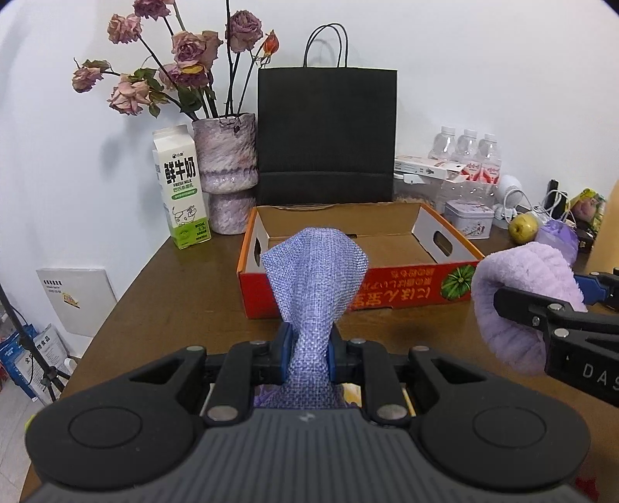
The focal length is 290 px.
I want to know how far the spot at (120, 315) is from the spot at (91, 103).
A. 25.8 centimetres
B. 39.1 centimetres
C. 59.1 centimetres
C.
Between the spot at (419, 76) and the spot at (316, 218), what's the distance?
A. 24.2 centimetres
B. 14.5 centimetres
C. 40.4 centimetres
C.
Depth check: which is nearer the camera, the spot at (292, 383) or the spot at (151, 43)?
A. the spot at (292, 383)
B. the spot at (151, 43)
A.
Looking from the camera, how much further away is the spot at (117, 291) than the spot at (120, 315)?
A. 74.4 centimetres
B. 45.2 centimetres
B.
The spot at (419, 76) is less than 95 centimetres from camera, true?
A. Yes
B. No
A.
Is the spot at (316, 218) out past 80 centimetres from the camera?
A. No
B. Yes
A.
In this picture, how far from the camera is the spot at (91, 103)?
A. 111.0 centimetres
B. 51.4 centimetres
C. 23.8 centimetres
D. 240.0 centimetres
B.
